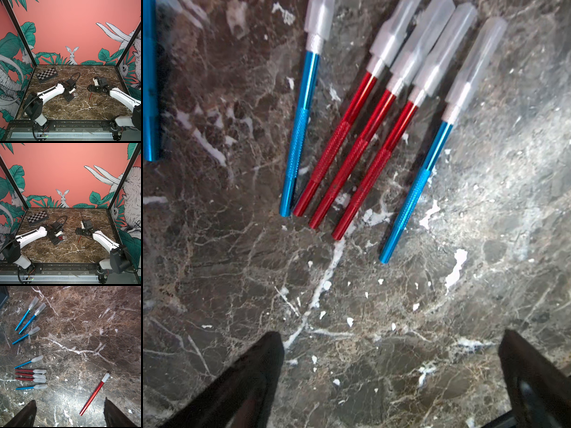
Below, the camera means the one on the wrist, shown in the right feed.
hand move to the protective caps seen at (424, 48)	0.018 metres to the right; 0.101 metres up; 0.083 metres forward
